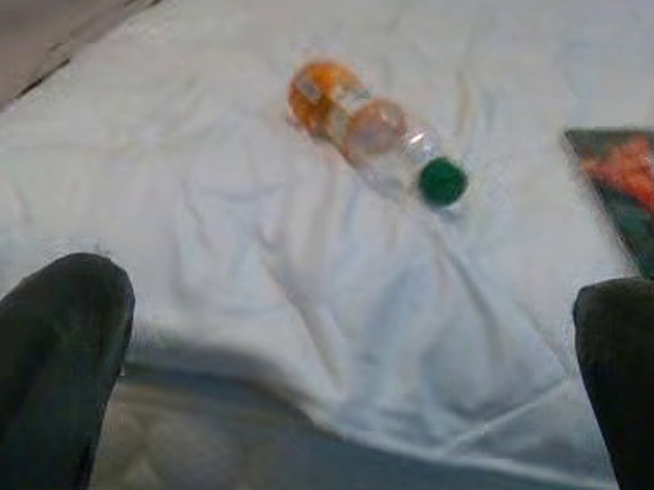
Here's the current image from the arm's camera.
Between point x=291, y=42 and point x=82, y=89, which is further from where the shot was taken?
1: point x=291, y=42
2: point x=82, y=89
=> 1: point x=291, y=42
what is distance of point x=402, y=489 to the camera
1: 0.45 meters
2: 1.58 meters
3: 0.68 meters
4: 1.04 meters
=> 1: 0.45 meters
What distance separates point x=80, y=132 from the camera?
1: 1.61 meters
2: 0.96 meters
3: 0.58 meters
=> 3: 0.58 meters
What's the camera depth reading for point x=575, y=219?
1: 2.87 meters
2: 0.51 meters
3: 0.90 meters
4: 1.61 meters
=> 2: 0.51 meters
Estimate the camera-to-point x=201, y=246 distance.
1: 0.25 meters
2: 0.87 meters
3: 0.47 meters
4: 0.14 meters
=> 3: 0.47 meters
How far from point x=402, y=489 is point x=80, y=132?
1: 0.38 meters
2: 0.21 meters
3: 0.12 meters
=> 1: 0.38 meters
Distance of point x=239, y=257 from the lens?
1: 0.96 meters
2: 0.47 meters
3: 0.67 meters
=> 2: 0.47 meters
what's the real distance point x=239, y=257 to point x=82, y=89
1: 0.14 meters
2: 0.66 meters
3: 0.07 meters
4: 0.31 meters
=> 4: 0.31 meters
